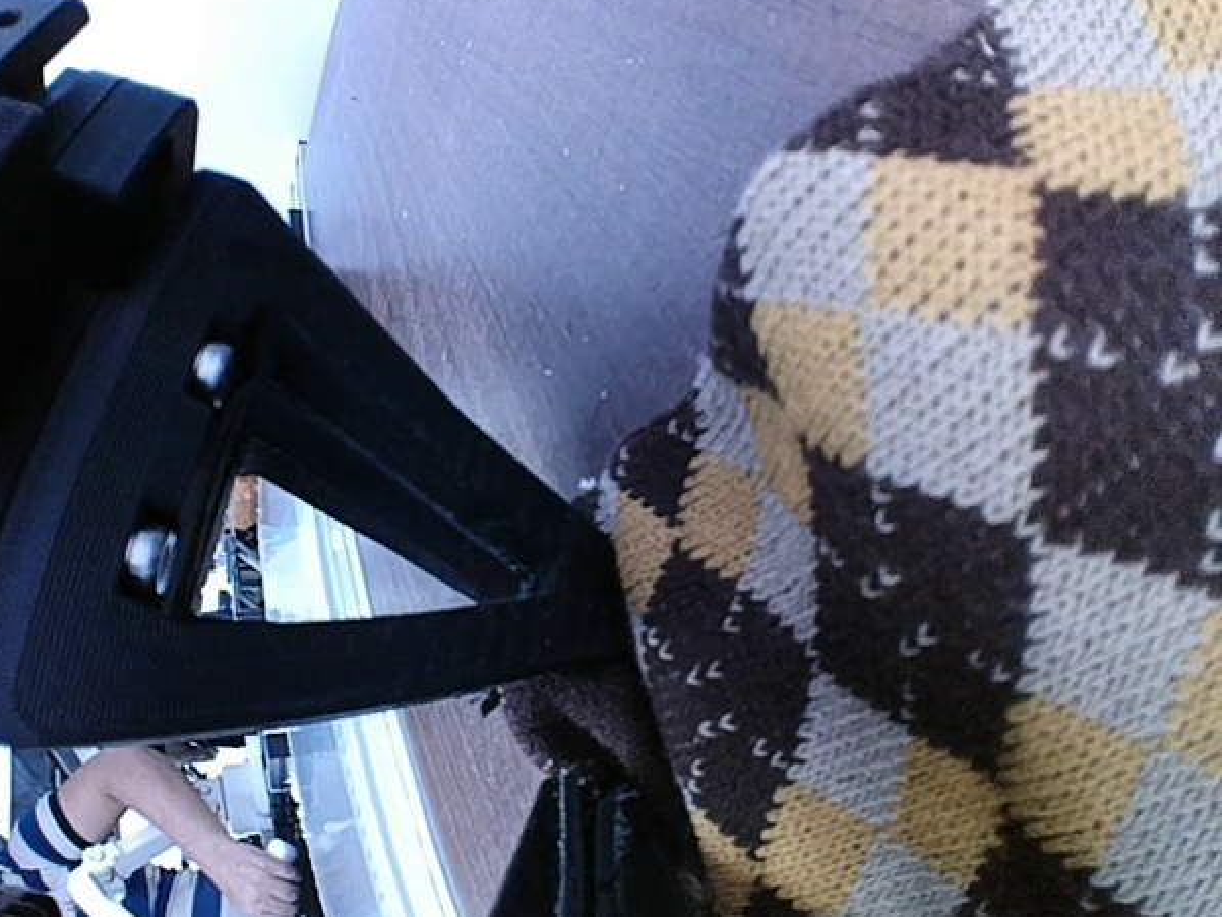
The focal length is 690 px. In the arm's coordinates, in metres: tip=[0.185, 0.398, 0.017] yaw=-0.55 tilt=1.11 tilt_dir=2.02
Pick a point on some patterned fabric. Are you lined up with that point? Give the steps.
Patterned fabric: pixel (918, 533)
Where the gripper would land, going straight down: (641, 793)
Gap right in the image ≈ 0.056 m
Gap up in the image ≈ 0.043 m
Image right, in the arm's axes = (cos(yaw), sin(yaw)) = (cos(-0.55), sin(-0.55)) = (0.853, -0.523)
Image up, in the arm's axes = (-sin(yaw), cos(yaw)) = (0.523, 0.853)
Move = gap right × image right + gap up × image up = 0.056 × (0.853, -0.523) + 0.043 × (0.523, 0.853) = (0.070, 0.007) m
Target = tip + move = (0.185, 0.398) + (0.070, 0.007) = (0.255, 0.405) m
Length of the move = √(0.070² + 0.007²) = 0.070 m
Lined up (within 0.02 m)? 0.070 ≥ 0.02, so no
